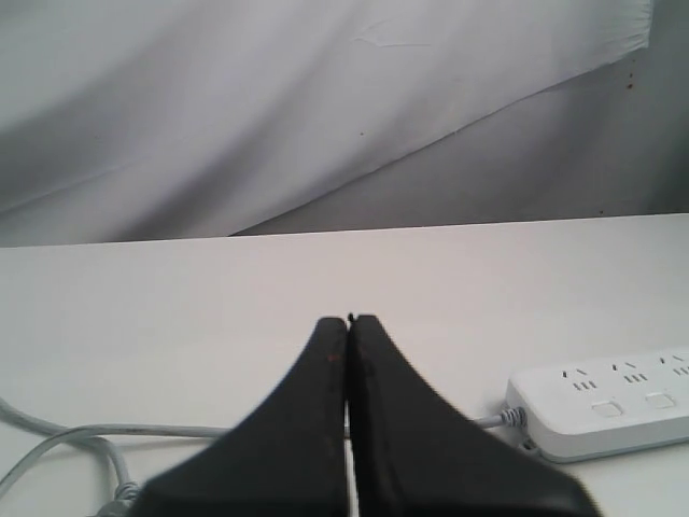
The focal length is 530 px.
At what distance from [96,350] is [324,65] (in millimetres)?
528

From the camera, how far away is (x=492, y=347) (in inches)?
18.34

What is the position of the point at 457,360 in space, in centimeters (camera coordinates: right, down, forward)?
(9.6, 10.6, 44.9)

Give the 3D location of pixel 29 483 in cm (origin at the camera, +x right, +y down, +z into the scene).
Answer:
(-19.8, 15.7, 33.8)

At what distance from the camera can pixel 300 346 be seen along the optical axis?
46.8 centimetres

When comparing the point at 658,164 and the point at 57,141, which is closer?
the point at 57,141

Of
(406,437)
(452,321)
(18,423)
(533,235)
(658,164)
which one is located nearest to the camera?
(406,437)

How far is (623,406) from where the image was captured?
361mm

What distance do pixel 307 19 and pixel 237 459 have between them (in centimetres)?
79.5

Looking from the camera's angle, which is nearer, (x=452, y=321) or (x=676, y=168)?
(x=452, y=321)

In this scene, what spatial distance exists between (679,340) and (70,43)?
0.79 meters

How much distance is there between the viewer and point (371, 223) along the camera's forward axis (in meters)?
0.92

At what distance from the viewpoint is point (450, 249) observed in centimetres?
64.5

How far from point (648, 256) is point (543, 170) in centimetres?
36.4

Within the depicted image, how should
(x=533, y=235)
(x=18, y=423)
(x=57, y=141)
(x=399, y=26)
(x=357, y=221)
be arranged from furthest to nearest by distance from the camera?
(x=357, y=221), (x=399, y=26), (x=57, y=141), (x=533, y=235), (x=18, y=423)

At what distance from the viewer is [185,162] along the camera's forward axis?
31.38 inches

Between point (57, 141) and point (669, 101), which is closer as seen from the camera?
point (57, 141)

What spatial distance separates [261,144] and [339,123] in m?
0.13

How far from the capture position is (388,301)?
21.13 inches

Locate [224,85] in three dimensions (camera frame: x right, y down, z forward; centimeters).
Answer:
(-17.3, -21.8, 77.9)

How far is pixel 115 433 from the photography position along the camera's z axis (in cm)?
37.1

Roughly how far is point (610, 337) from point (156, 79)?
2.141 feet

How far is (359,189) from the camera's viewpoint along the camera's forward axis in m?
0.89
